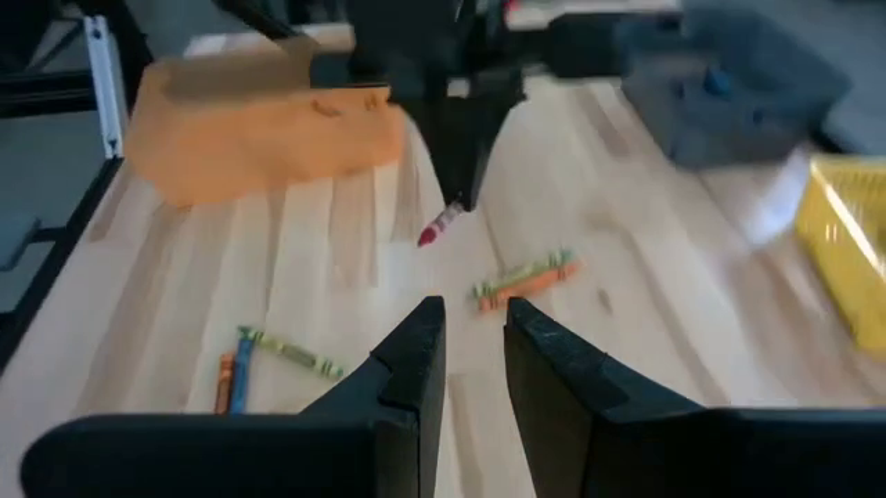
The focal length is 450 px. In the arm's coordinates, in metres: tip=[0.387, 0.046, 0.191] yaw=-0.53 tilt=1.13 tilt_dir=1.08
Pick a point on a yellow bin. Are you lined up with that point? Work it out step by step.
Yellow bin: pixel (841, 215)
Spot straight below the gripper: below the picture
Error right in the picture: about 0.265 m
Error up in the picture: about 0.175 m
Picture right, in the arm's axes = (cos(yaw), sin(yaw)) = (cos(-0.53), sin(-0.53)) = (0.863, -0.506)
Picture up, in the arm's axes = (-sin(yaw), cos(yaw)) = (0.506, 0.863)
Move = error right * picture right + error up * picture up = 0.265 * (0.863, -0.506) + 0.175 * (0.506, 0.863) = (0.317, 0.017) m
Target = tip + move = (0.387, 0.046) + (0.317, 0.017) = (0.704, 0.063) m
Distance to move = sqrt(0.317^2 + 0.017^2) = 0.317 m
Lined up (within 0.02 m)? 0.317 >= 0.02, so no
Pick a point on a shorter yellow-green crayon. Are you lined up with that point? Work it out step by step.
Shorter yellow-green crayon: pixel (269, 343)
Spot straight below the gripper: below the picture
Error right in the picture: about -0.149 m
Error up in the picture: about 0.112 m
Picture right, in the arm's axes = (cos(yaw), sin(yaw)) = (cos(-0.53), sin(-0.53)) = (0.863, -0.506)
Picture up, in the arm's axes = (-sin(yaw), cos(yaw)) = (0.506, 0.863)
Move = error right * picture right + error up * picture up = -0.149 * (0.863, -0.506) + 0.112 * (0.506, 0.863) = (-0.072, 0.172) m
Target = tip + move = (0.387, 0.046) + (-0.072, 0.172) = (0.315, 0.218) m
Distance to move = sqrt((-0.072)^2 + 0.172^2) = 0.186 m
Lined up (within 0.02 m)? 0.186 >= 0.02, so no
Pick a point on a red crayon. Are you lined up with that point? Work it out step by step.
Red crayon: pixel (453, 209)
Spot straight below the gripper: below the picture
Error right in the picture: about -0.010 m
Error up in the picture: about 0.149 m
Picture right, in the arm's axes = (cos(yaw), sin(yaw)) = (cos(-0.53), sin(-0.53)) = (0.863, -0.506)
Picture up, in the arm's axes = (-sin(yaw), cos(yaw)) = (0.506, 0.863)
Move = error right * picture right + error up * picture up = -0.010 * (0.863, -0.506) + 0.149 * (0.506, 0.863) = (0.067, 0.134) m
Target = tip + move = (0.387, 0.046) + (0.067, 0.134) = (0.454, 0.180) m
Distance to move = sqrt(0.067^2 + 0.134^2) = 0.150 m
Lined up (within 0.02 m)? 0.150 >= 0.02, so no
